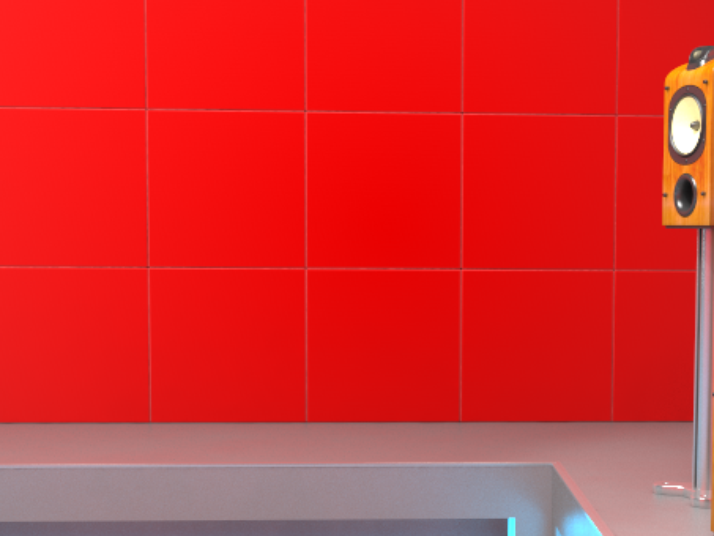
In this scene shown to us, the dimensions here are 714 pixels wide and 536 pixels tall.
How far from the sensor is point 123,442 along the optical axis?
416 cm

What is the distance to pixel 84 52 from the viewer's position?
453 centimetres

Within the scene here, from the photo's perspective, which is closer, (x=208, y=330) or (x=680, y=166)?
(x=680, y=166)

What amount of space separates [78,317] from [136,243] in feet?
0.99

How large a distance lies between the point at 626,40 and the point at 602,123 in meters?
0.28

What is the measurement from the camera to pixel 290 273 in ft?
14.9

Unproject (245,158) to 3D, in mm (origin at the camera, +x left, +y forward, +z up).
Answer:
(352, 4524, 346)

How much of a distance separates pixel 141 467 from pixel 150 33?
1480mm

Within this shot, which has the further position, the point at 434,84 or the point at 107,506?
the point at 434,84

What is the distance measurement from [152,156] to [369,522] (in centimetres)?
140

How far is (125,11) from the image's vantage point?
14.8 feet

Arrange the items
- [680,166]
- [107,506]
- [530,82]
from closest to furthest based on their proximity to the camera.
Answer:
[680,166], [107,506], [530,82]

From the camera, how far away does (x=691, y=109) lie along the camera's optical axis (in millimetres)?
3199

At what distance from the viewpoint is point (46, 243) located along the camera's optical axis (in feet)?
14.9

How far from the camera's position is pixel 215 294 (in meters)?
4.54

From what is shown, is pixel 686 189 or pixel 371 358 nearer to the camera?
pixel 686 189

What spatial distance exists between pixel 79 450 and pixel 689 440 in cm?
178

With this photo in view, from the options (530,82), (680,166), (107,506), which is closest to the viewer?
(680,166)

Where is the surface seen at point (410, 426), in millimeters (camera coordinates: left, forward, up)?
(-171, 4448, -506)

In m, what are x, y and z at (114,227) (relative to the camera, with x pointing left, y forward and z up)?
(0.77, 4.54, 0.12)

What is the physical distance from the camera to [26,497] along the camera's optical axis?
376 cm

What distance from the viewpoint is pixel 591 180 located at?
450 cm

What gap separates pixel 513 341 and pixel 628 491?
4.09 feet
